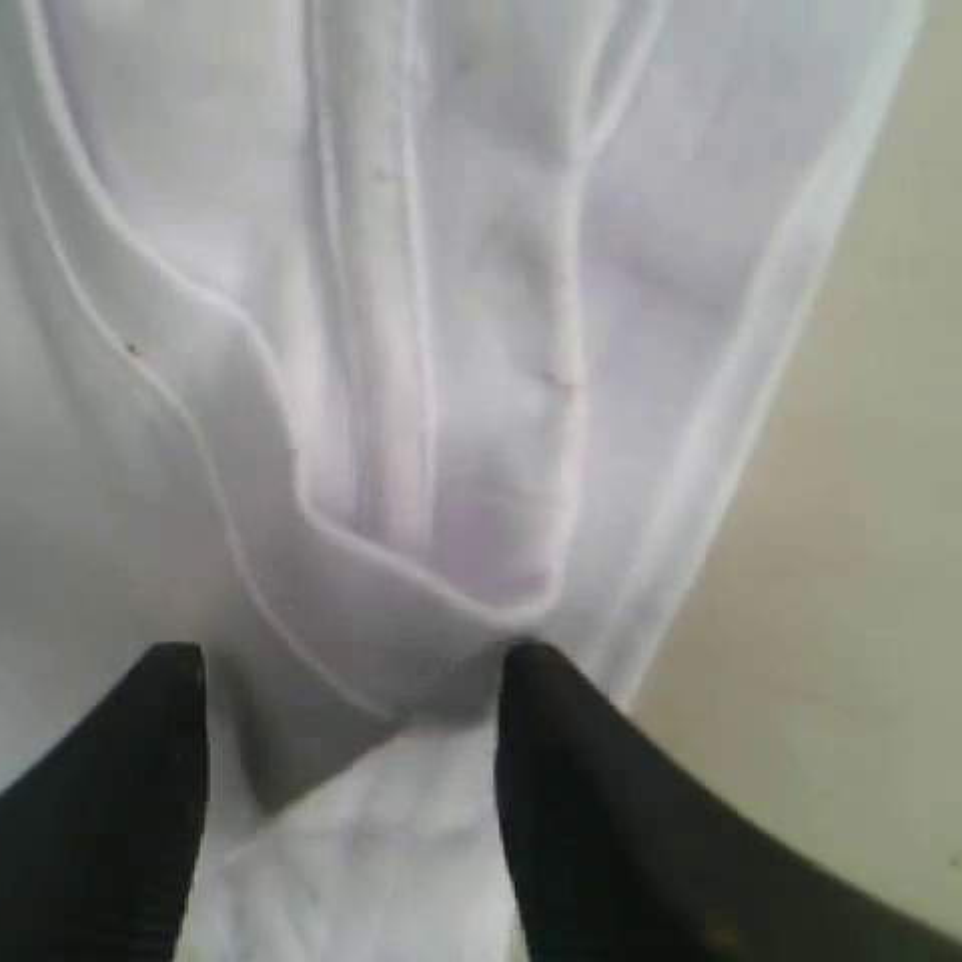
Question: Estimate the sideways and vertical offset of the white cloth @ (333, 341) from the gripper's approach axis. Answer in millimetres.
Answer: Move 1 millimetre left and 42 millimetres up.

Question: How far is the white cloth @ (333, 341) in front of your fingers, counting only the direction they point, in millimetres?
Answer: Around 15 millimetres to go.

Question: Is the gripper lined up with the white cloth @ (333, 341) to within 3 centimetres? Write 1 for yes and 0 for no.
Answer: 0

